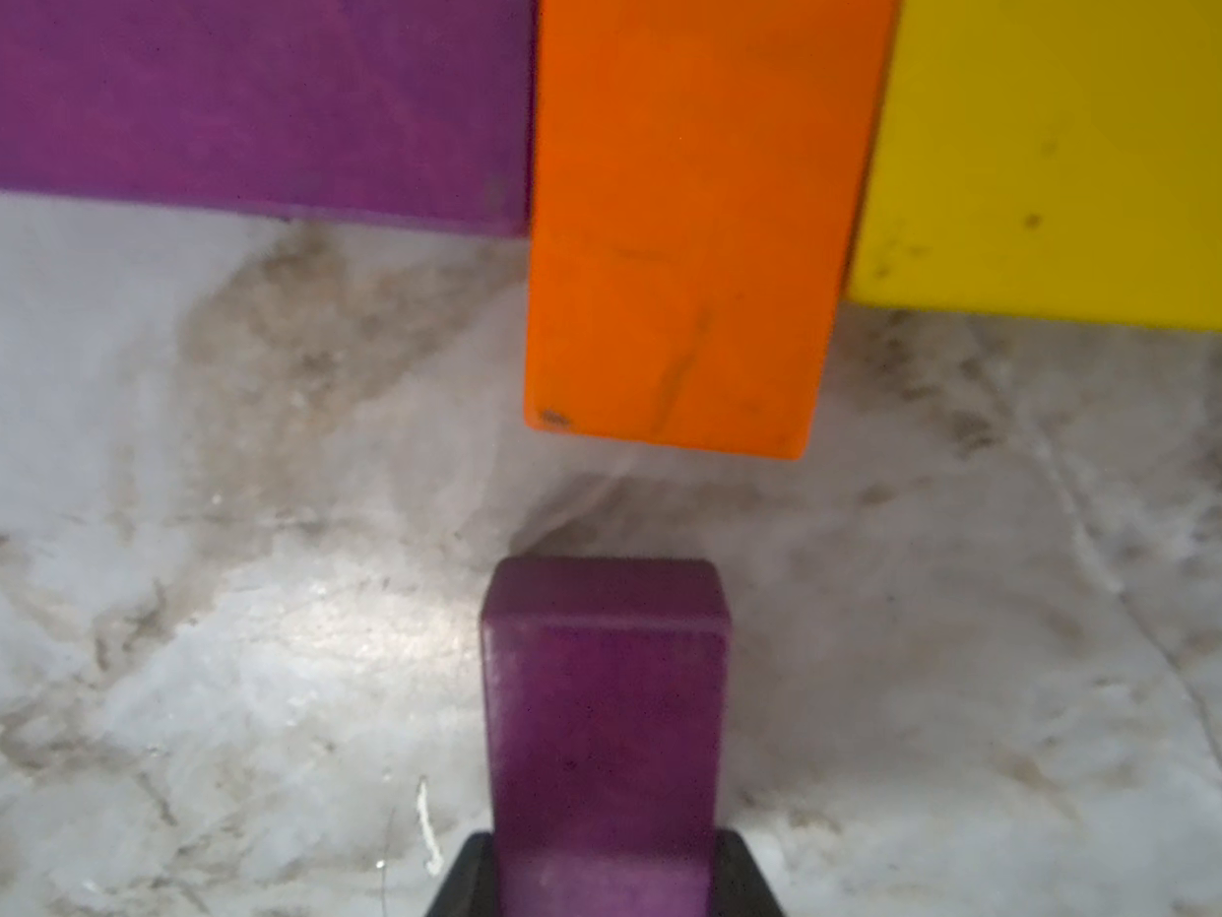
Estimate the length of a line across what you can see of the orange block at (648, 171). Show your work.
Real span ~ 2.8 cm
Opposite edges: (534, 167), (862, 180)
Apparent span = sqrt((862 - 534)**2 + (180 - 167)**2) = 328 px
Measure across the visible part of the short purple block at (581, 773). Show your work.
Real span ~ 2.7 cm
Opposite edges: (491, 772), (716, 776)
Apparent span = sqrt((716 - 491)**2 + (776 - 772)**2) = 225 px
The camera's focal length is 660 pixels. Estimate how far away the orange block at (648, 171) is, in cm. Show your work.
Depth = focal length * real span / apparent span = 660 * 2.8 / 328 = 5.6 cm
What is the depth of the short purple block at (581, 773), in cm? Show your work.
Depth = focal length * real span / apparent span = 660 * 2.7 / 225 = 7.9 cm
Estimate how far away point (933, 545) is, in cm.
8.3
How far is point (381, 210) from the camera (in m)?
0.060
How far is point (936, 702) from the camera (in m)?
0.091
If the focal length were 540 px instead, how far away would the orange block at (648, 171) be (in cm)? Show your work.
Depth = focal length * real span / apparent span = 540 * 2.8 / 328 = 4.6 cm
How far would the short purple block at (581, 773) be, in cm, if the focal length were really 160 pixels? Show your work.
Depth = focal length * real span / apparent span = 160 * 2.7 / 225 = 1.9 cm
